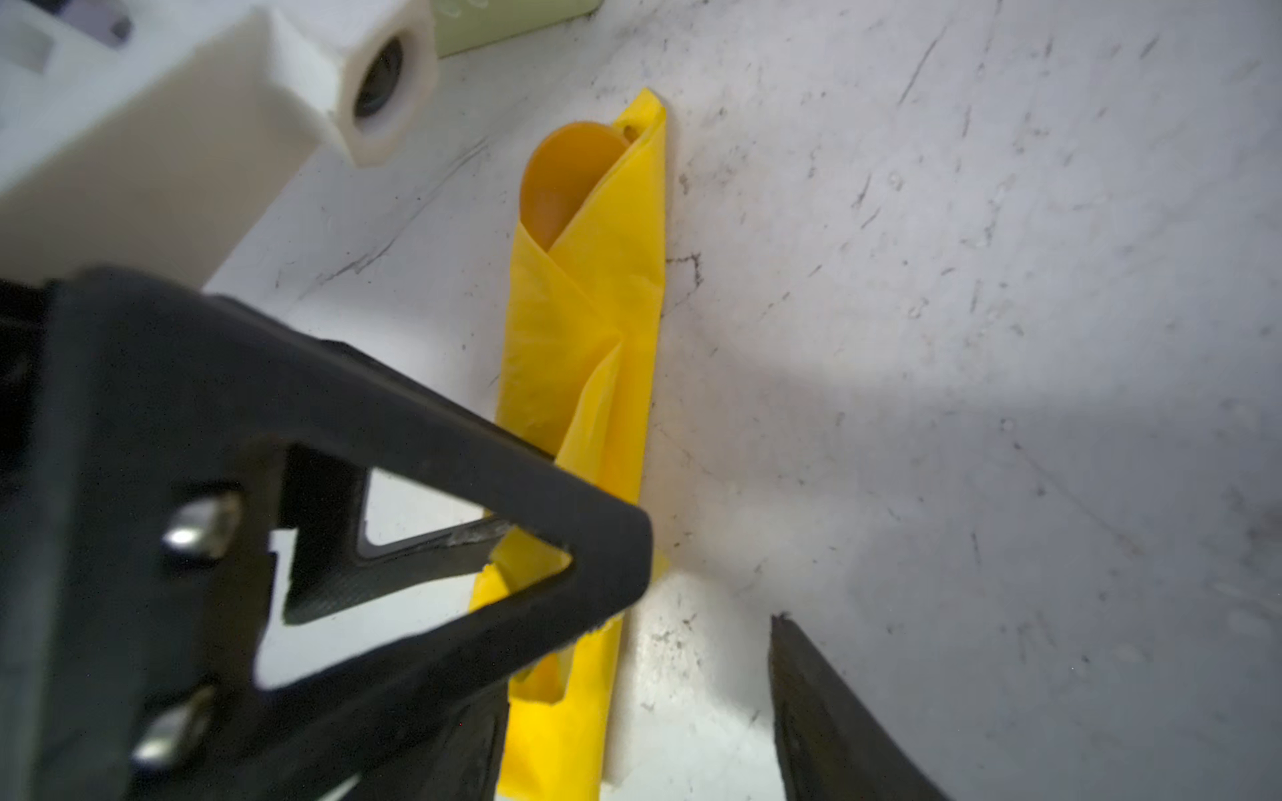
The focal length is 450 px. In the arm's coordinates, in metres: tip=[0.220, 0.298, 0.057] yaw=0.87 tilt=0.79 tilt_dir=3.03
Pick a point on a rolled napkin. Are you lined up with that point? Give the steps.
Rolled napkin: at (589, 332)
Where the gripper would land, going straight down: (695, 597)
Error right in the image ≈ -0.023 m
Error up in the image ≈ 0.071 m
Image right, in the arm's axes = (cos(yaw), sin(yaw)) = (cos(0.87), sin(0.87)) = (0.645, 0.764)
Image up, in the arm's axes = (-sin(yaw), cos(yaw)) = (-0.764, 0.645)
Move = error right × image right + error up × image up = -0.023 × (0.645, 0.764) + 0.071 × (-0.764, 0.645) = (-0.069, 0.028) m
New position = tip + move = (0.220, 0.298) + (-0.069, 0.028) = (0.151, 0.326) m
Distance to move = √((-0.069)² + 0.028²) = 0.074 m
Lined up (within 0.02 m)? 0.074 ≥ 0.02, so no
